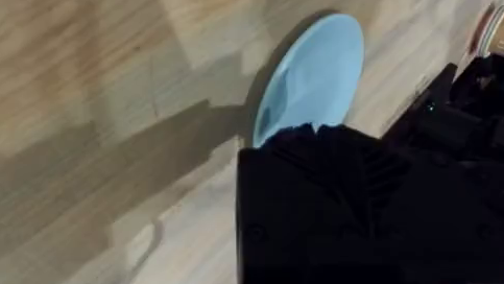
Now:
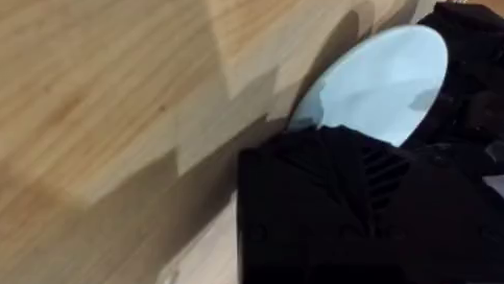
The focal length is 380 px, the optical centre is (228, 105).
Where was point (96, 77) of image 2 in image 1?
[82, 9]
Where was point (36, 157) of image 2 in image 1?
[40, 55]
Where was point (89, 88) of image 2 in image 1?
[76, 15]
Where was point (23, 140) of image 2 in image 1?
[32, 40]
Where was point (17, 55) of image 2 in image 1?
out of view
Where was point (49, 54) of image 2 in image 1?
out of view
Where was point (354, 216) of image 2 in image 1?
on the gripper
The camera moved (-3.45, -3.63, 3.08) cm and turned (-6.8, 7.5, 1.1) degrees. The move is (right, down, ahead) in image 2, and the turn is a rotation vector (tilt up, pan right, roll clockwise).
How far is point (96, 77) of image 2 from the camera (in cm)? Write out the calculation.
In image 1: (82, 9)
Lens distortion: small
With the camera's turn undone = (82, 9) rotated by (6.8, -7.5, -1.1) degrees = (12, -45)
Parallax in y = -45 - 77 = -122 px
Pixels from centre = -45 - 105 = -150 px
Depth = (focal length × move down - pixels from centre × move ahead) / parallax = (380 × (-3.63) - (-150) × 3.08) / (-122) = (-1379.4 - (-462)) / (-122) = -917.4 / (-122) = 7.5 cm
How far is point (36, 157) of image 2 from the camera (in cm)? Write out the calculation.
In image 1: (40, 55)
Lens distortion: small
With the camera's turn undone = (40, 55) rotated by (6.8, -7.5, -1.1) degrees = (-34, 7)
Parallax in y = 7 - 157 = -150 px
Pixels from centre = 7 - 105 = -98 px
Depth = (focal length × move down - pixels from centre × move ahead) / parallax = (380 × (-3.63) - (-98) × 3.08) / (-150) = (-1379.4 - (-301.84)) / (-150) = -1077.56 / (-150) = 7.2 cm
